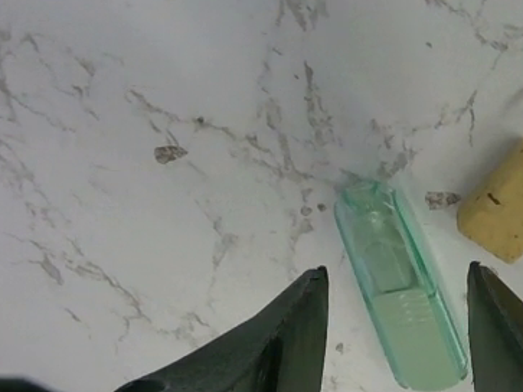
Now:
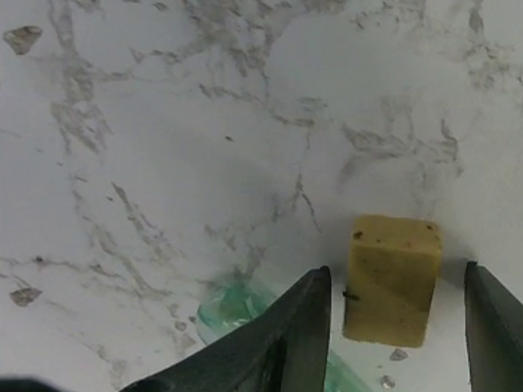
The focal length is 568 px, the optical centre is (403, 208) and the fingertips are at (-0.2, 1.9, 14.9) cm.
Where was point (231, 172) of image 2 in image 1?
[417, 75]
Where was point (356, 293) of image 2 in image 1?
[499, 201]
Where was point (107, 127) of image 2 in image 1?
[324, 9]
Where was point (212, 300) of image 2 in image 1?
[349, 190]
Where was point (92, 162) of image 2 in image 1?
[296, 38]
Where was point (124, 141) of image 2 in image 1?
[333, 26]
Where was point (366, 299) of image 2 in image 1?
[504, 207]
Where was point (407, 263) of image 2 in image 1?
out of view
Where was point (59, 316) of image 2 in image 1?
[193, 180]
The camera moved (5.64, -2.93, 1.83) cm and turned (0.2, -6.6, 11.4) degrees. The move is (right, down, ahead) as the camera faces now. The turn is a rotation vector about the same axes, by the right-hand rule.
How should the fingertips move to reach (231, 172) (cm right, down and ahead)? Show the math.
Same point in image 1: (417, 75)
Lens distortion: small
With the camera's turn undone = (417, 75) rotated by (-0.2, 6.6, -11.4) degrees = (456, 70)
Shift in x = 456 - 231 = 225 px
Pixels from centre = 456 - 403 = 53 px
Depth = (focal length * move right - pixels from centre * move ahead) / shift = (568 * 5.64 - 53 * 1.83) / 225 = (3203.52 - 96.99) / 225 = 3106.53 / 225 = 13.8 cm
Right of the camera = (x - centre x) * depth / focal length = (231 - 403) * 13.8 / 568 = -4.2 cm
Down from the camera = (y - centre y) * depth / focal length = (172 - 208) * 13.8 / 568 = -0.9 cm
Offset = (right, down, depth) - fingertips = (-4.2, -0.9, 13.8) - (-0.2, 1.9, 14.9) = (-4.0, -2.8, -1.1) cm
Is that point where the fingertips would close? no
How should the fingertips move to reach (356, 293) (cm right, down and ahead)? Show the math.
Same point in image 1: (499, 201)
Lens distortion: small
With the camera's turn undone = (499, 201) rotated by (-0.2, 6.6, -11.4) degrees = (564, 177)
Shift in x = 564 - 356 = 208 px
Pixels from centre = 564 - 403 = 161 px
Depth = (focal length * move right - pixels from centre * move ahead) / shift = (568 * 5.64 - 161 * 1.83) / 208 = (3203.52 - 294.63) / 208 = 2908.89 / 208 = 14.0 cm
Right of the camera = (x - centre x) * depth / focal length = (356 - 403) * 14.0 / 568 = -1.2 cm
Down from the camera = (y - centre y) * depth / focal length = (293 - 208) * 14.0 / 568 = 2.1 cm
Offset = (right, down, depth) - fingertips = (-1.2, 2.1, 14.0) - (-0.2, 1.9, 14.9) = (-1.0, 0.2, -0.9) cm
Is that point where the fingertips would close? yes
